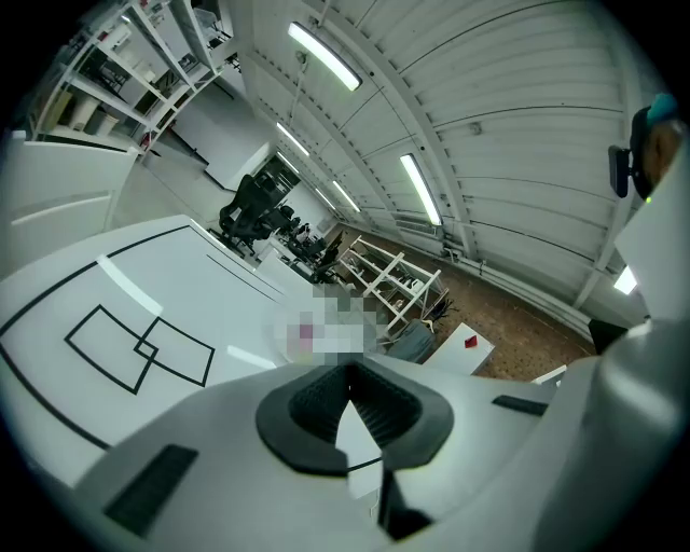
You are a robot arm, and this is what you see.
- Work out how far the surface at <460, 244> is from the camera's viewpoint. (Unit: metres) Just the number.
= 2.62
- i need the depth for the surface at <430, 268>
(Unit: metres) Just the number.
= 3.06
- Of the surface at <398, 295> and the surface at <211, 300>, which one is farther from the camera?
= surface at <398, 295>
